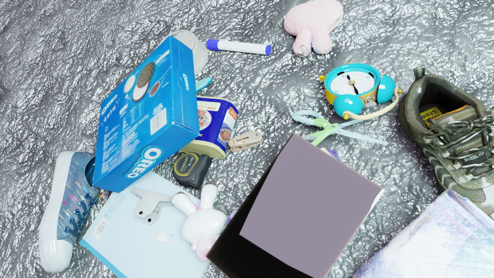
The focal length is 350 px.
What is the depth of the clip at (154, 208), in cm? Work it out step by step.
Opposite edges: (137, 205), (173, 205)
Real span parallel to the image plane ≈ 6.2 cm
Span in pixels = 173 - 137 = 36 px
Distance from the camera = focal length × real span / span in pixels = 350 × 6.2 / 36 = 60.3 cm
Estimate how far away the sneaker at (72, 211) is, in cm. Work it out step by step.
Opposite edges: (84, 151), (52, 272)
Real span parallel to the image plane ≈ 23.2 cm
Span in pixels = √((84 - 52)² + (272 - 151)²) = 125 px
Distance from the camera = focal length × real span / span in pixels = 350 × 23.2 / 125 = 65.0 cm
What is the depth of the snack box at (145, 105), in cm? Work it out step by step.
Opposite edges: (92, 180), (195, 80)
Real span parallel to the image plane ≈ 25.7 cm
Span in pixels = √((195 - 92)² + (180 - 80)²) = 144 px
Distance from the camera = focal length × real span / span in pixels = 350 × 25.7 / 144 = 62.5 cm
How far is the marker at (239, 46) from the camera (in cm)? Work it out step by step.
Opposite edges: (206, 44), (271, 50)
Real span parallel to the image plane ≈ 13.1 cm
Span in pixels = √((271 - 206)² + (50 - 44)²) = 65 px
Distance from the camera = focal length × real span / span in pixels = 350 × 13.1 / 65 = 70.5 cm
